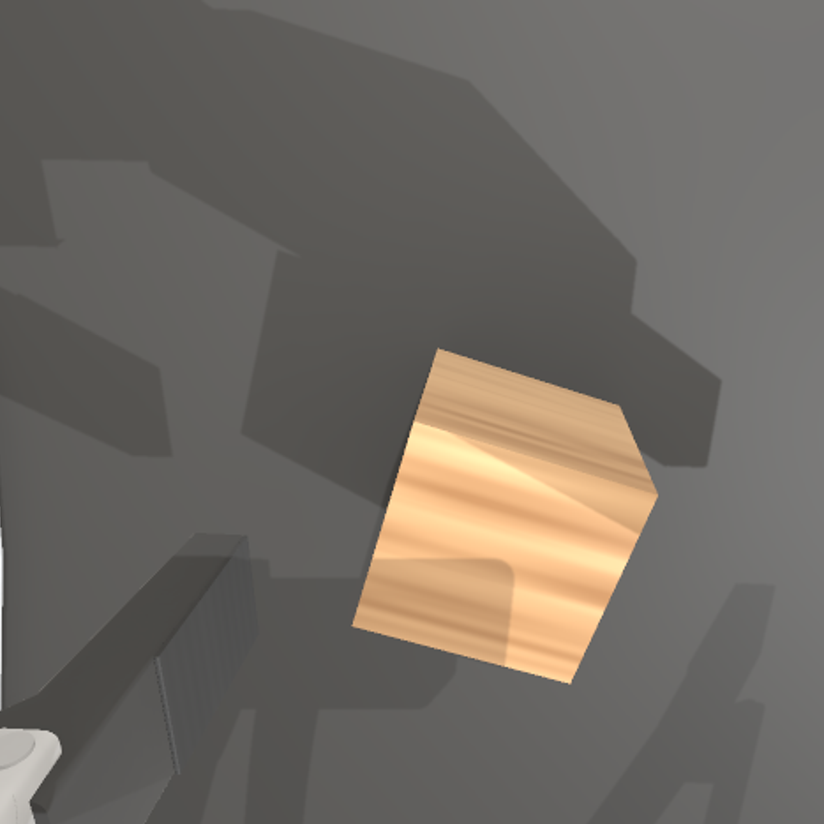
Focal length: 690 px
Operator: vertical distance from gripper axis to the cube at (507, 521) (gripper frame)?
Robot: up: 0.017m
Operator: vertical distance from gripper axis to pixel (798, 334) (gripper frame)?
A) up: 0.038m
B) down: 0.038m
Robot: A)
Operator: vertical distance from gripper axis to pixel (115, 394) (gripper frame)?
A) up: 0.024m
B) down: 0.024m
Robot: A)
Operator: vertical distance from gripper axis to pixel (124, 399) (gripper frame)?
A) up: 0.023m
B) down: 0.023m
Robot: A)
Operator: To grab the cube at (507, 521), do I steer left or right?
A) left
B) right
Robot: A)
Operator: Is pixel (798, 334) located at the right of the gripper, in this picture?
A) No
B) Yes
Robot: B)
Operator: Relative to the gripper, is pixel (124, 399) on the left?
A) No
B) Yes
Robot: B)
